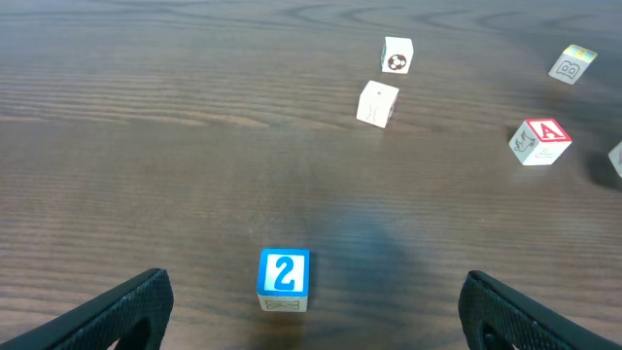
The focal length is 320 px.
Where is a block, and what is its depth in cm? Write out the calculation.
Location: (284, 262)
Edges: (282, 249), (282, 311)
Size in pixels = 311 - 249 = 62 px
True size ~ 3.8 cm
Depth = focal length * true size / size in pixels = 320 * 3.8 / 62 = 19.6 cm
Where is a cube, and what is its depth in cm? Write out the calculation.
Location: (575, 58)
Edges: (561, 55), (583, 72)
Size in pixels = sqrt((583 - 561)**2 + (72 - 55)**2) = 28 px
True size ~ 3.0 cm
Depth = focal length * true size / size in pixels = 320 * 3.0 / 28 = 34.3 cm
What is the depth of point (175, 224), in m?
0.24
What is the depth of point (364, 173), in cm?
27.7
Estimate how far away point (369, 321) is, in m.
0.20
